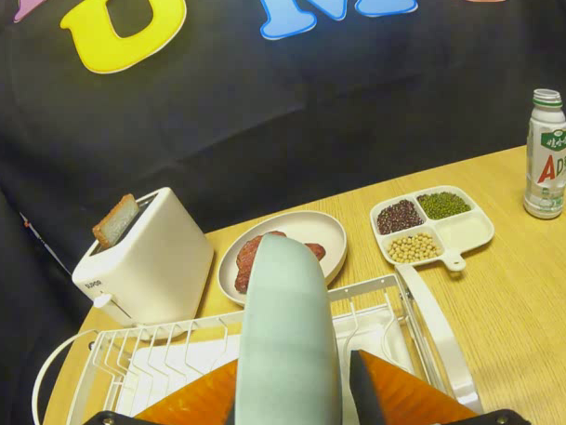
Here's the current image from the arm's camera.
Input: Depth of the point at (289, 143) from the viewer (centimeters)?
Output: About 61.9 cm from the camera.
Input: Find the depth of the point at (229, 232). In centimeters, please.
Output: Somewhere near 58.6 cm.
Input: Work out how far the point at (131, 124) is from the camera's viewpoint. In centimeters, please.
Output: Somewhere near 57.8 cm.
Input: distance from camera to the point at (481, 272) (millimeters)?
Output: 296 mm or so.
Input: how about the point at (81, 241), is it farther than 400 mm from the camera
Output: yep
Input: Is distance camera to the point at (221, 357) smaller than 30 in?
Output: yep
